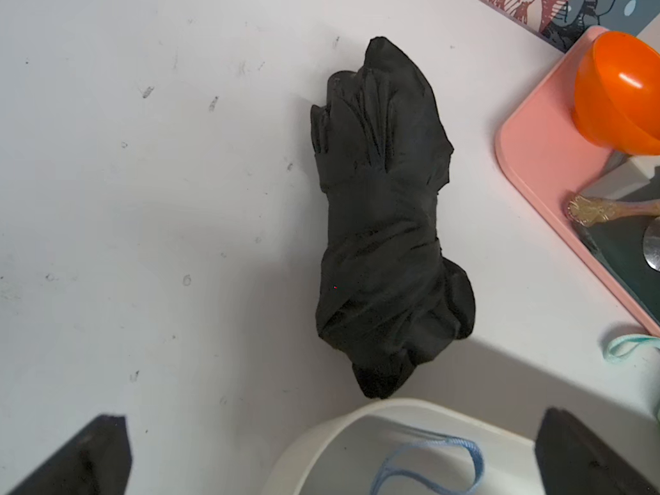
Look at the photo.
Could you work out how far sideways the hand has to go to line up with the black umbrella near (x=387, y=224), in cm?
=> My estimate is 2.8 cm right.
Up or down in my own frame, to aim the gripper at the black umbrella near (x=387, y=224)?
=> Go down.
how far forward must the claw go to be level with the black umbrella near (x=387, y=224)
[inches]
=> Approximately 5.2 in.
